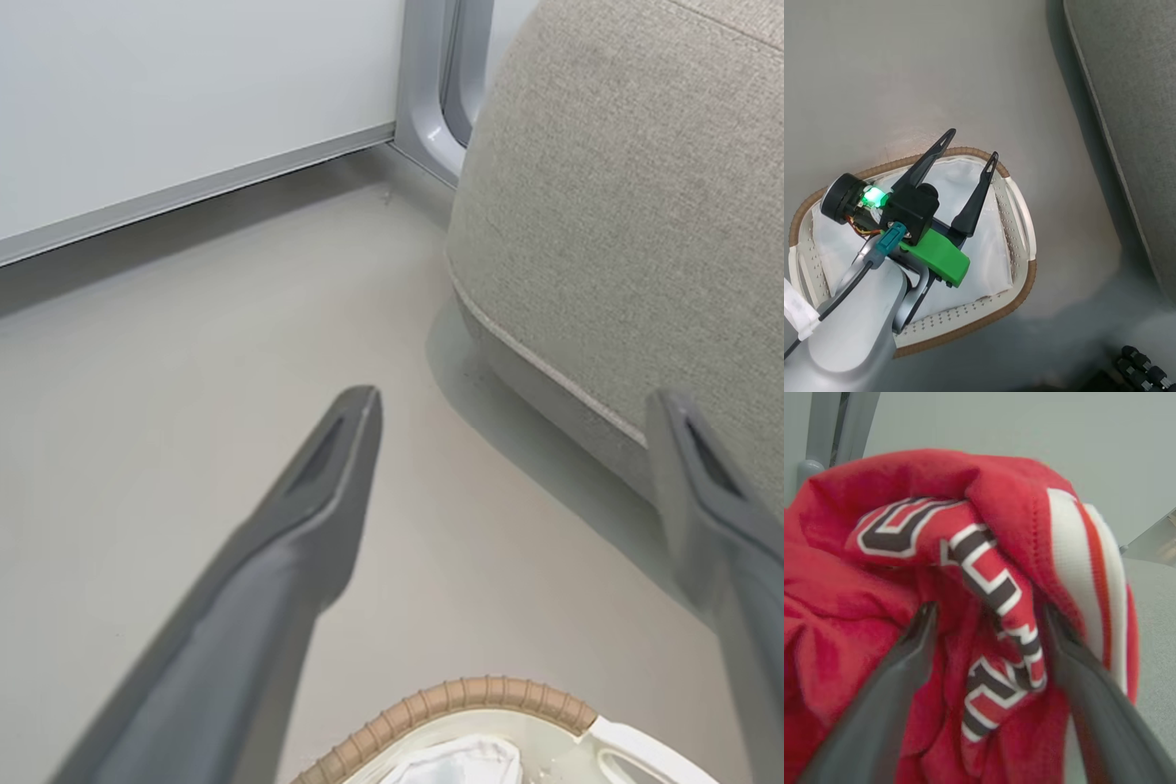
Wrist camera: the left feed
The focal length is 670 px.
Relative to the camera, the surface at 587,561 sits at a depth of 45 centimeters.
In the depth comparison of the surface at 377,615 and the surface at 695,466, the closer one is the surface at 695,466.
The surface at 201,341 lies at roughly 55 centimeters from the camera.
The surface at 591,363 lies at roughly 37 centimeters from the camera.
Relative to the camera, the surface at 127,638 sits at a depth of 40 centimeters.
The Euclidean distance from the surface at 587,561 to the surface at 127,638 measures 29 centimeters.
